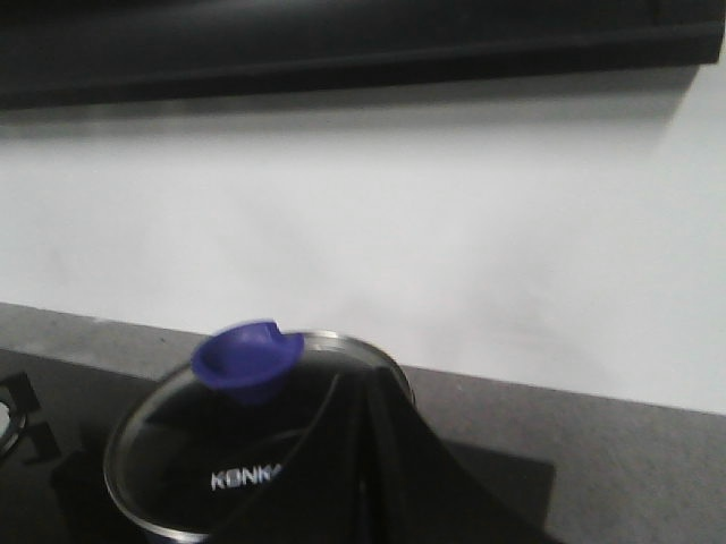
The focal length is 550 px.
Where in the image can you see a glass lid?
(226, 452)

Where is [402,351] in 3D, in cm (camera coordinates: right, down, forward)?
(3.7, 9.9, 59.6)

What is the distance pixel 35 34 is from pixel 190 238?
0.786 ft

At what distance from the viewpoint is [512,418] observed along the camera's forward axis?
0.504 m

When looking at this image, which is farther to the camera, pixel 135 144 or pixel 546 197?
pixel 135 144

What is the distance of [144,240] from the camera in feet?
2.113

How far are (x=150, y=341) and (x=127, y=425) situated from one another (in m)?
0.422

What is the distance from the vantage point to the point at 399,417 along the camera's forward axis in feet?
0.296

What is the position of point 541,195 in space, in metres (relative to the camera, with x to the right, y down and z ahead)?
(0.149, -0.055, 0.476)

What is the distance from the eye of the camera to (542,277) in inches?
19.91

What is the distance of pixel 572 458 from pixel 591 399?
0.247ft

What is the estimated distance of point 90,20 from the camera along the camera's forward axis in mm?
504

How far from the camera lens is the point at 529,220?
48.8 centimetres

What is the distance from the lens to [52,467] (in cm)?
52.5

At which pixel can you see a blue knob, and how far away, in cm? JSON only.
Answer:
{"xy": [246, 356], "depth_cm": 31.4}

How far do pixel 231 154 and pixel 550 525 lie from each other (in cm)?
42.9

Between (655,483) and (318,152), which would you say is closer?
(655,483)

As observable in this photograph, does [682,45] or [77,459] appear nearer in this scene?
[682,45]

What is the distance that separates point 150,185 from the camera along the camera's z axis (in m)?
0.608
